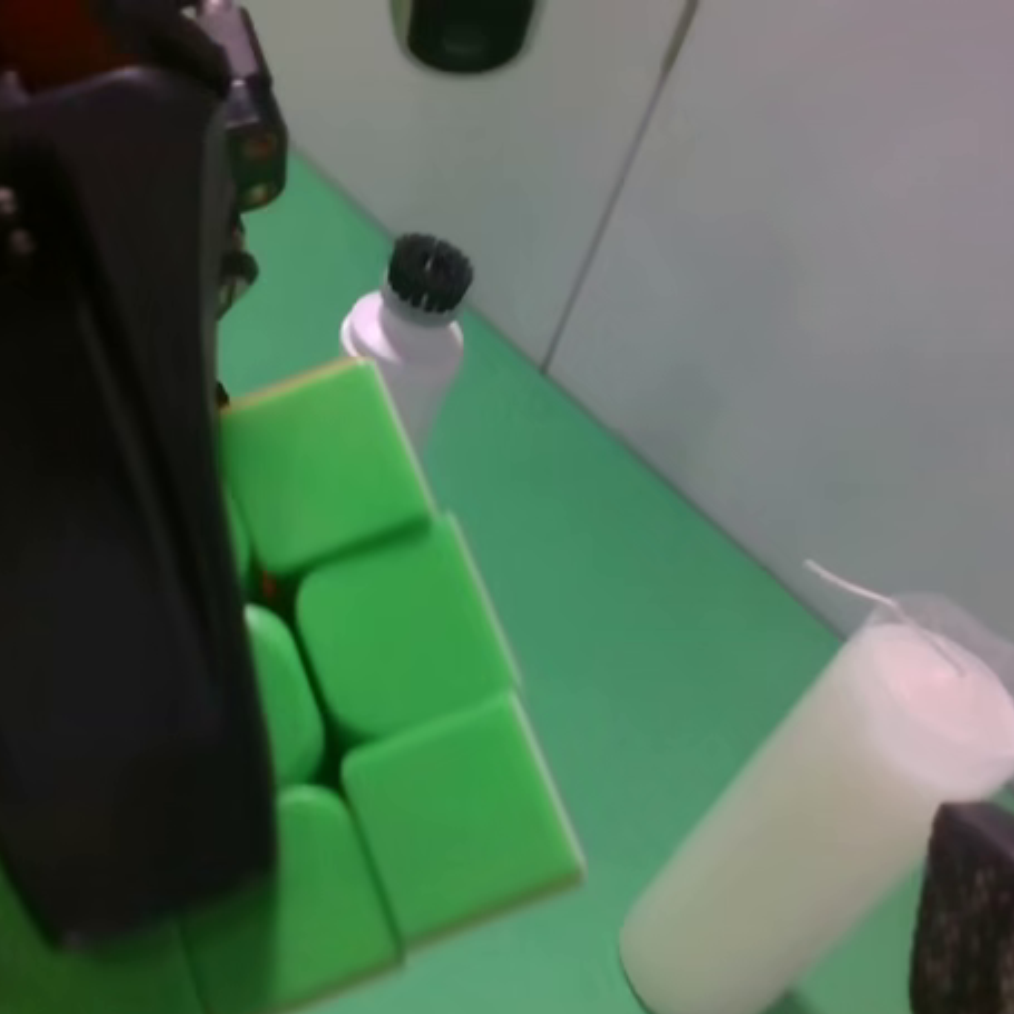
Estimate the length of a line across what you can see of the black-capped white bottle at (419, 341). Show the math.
Actual span ≈ 3.9 cm
Edges: (350, 312), (461, 359)
Span in the image = √((461 - 350)² + (359 - 312)²) = 121 px
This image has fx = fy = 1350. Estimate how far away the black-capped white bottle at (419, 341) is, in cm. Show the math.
Distance = focal length · actual span / span in the image = 1350 · 3.9 / 121 = 43.5 cm
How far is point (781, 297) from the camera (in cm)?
53.7
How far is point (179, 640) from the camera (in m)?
0.12
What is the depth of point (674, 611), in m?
0.56
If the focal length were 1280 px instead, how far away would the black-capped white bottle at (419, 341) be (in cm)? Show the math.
Distance = focal length · actual span / span in the image = 1280 · 3.9 / 121 = 41.3 cm
